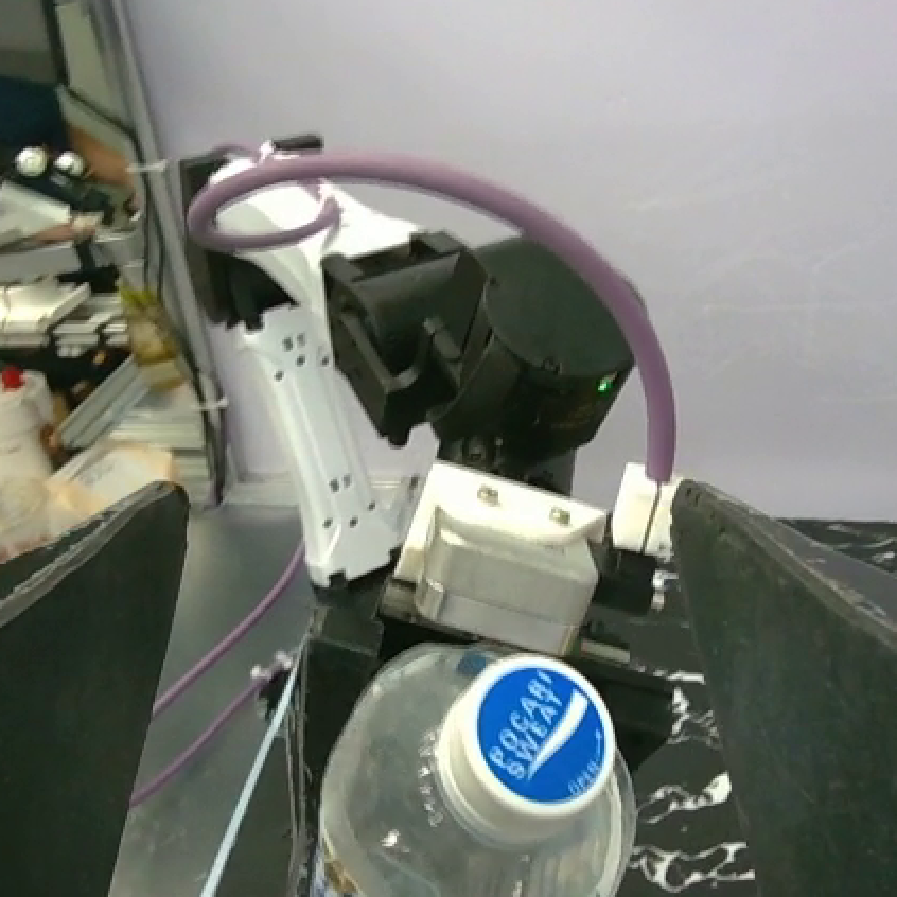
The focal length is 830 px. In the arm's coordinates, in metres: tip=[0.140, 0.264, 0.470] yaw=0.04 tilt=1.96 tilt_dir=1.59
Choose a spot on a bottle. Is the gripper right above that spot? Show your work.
Bottle: pixel (473, 781)
Going straight down, the gripper lands at: (449, 734)
Error right in the picture: about 0.005 m
Error up in the picture: about -0.025 m
Picture right, in the arm's axes = (cos(yaw), sin(yaw)) = (cos(0.04), sin(0.04)) = (0.999, 0.040)
Picture up, in the arm's axes = (-sin(yaw), cos(yaw)) = (-0.040, 0.999)
Move = error right * picture right + error up * picture up = 0.005 * (0.999, 0.040) + (-0.025) * (-0.040, 0.999) = (0.006, -0.025) m
Target = tip + move = (0.140, 0.264) + (0.006, -0.025) = (0.146, 0.239) m
Distance to move = sqrt(0.006^2 + (-0.025)^2) = 0.026 m
Lined up (within 0.02 m)? 0.026 >= 0.02, so no
